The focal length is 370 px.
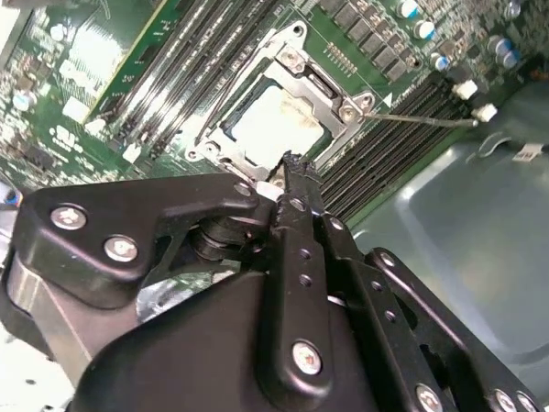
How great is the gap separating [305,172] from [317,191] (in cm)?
1.3

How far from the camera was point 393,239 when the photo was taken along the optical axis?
0.227m

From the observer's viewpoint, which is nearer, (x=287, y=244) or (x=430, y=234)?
(x=287, y=244)

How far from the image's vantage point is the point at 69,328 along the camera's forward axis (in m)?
0.061

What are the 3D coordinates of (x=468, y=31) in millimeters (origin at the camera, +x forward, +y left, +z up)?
(193, -104, 93)

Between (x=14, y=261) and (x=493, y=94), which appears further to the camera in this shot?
(x=493, y=94)

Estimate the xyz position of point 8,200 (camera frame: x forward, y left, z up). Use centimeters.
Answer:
(21.6, 16.2, 0.3)

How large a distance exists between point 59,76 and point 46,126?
0.106ft

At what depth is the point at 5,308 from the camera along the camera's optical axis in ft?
0.242

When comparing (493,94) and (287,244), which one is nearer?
(287,244)

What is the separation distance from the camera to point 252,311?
7.6 centimetres

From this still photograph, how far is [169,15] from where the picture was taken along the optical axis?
16.4cm

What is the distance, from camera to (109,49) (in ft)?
0.620

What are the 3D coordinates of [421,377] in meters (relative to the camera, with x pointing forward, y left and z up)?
(0.070, -0.028, -0.033)

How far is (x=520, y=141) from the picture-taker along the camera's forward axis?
195 millimetres

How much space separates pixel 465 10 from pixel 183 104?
0.518ft

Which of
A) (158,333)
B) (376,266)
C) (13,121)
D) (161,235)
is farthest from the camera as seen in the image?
(13,121)

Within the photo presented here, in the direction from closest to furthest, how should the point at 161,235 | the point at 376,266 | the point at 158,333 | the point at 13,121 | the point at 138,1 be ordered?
the point at 158,333
the point at 161,235
the point at 376,266
the point at 138,1
the point at 13,121

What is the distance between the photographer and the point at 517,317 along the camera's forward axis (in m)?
0.148

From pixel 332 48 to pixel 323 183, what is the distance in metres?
0.083

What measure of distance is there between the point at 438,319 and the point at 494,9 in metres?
0.174

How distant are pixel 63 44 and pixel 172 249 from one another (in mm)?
156

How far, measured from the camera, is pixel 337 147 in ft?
0.735
